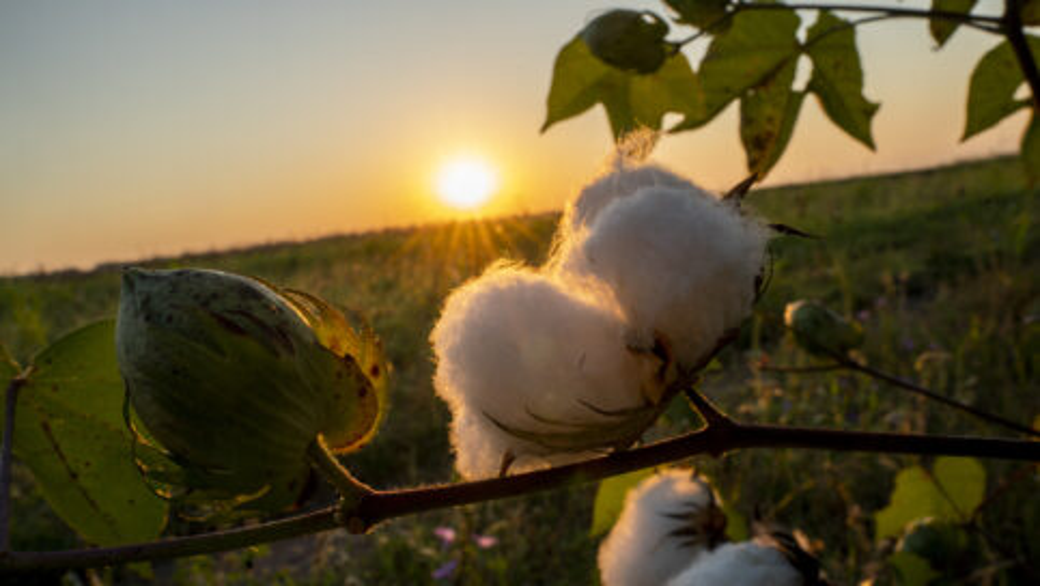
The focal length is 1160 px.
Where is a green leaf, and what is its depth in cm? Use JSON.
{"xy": [85, 440], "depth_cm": 24.8}
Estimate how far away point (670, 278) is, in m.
0.170
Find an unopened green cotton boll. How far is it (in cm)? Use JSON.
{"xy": [244, 380], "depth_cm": 17.7}
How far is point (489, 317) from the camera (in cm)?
17.9
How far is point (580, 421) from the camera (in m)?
0.174
